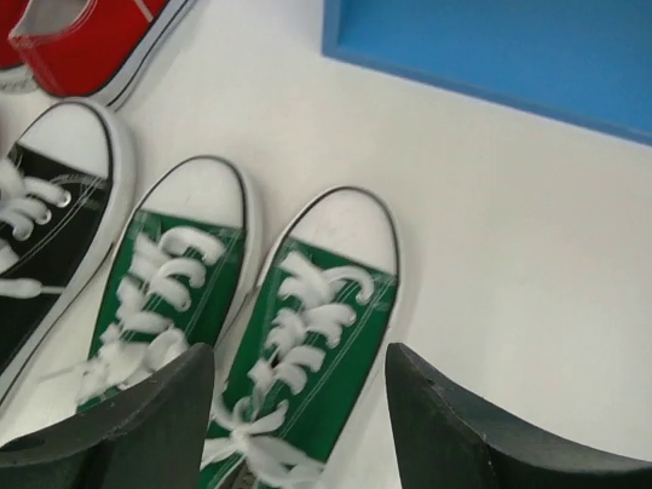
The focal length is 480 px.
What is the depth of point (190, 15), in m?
0.40
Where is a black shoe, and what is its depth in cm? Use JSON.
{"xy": [27, 237], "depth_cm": 29.2}
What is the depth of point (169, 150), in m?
0.36
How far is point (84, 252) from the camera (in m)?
0.31
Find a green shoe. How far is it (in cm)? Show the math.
Position in the image: (315, 334)
Edge pixels: (233, 367), (349, 411)
Apparent size = √((349 - 233)² + (411 - 367)²) = 124 px
True size ≈ 7.3 cm
Distance from the camera = focal length × true size / apparent size = 480 × 7.3 / 124 = 28.3 cm
